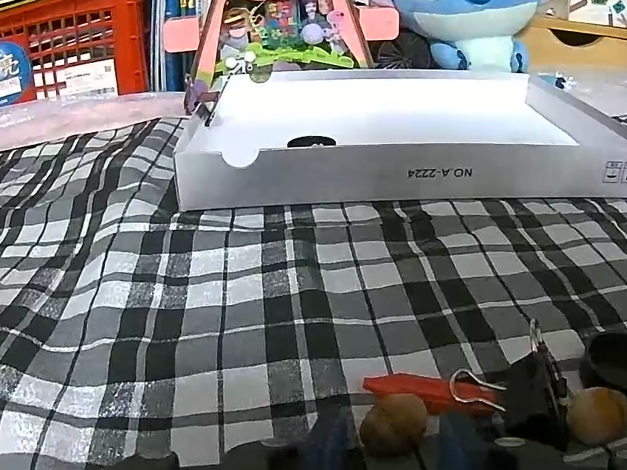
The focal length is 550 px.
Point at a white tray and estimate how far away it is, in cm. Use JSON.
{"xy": [416, 182], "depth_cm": 30.5}
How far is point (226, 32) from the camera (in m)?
0.454
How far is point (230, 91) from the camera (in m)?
0.459
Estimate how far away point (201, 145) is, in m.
0.348
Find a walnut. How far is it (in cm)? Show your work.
Pixel: (392, 422)
Edge pixels: (360, 425), (426, 425)
Span in the image = 426 − 360 = 66 px
True span ≈ 2.1 cm
Depth = focal length × true span ÷ span in the image = 550 × 2.1 ÷ 66 = 17.5 cm
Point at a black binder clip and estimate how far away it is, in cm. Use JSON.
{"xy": [538, 402], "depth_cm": 17.0}
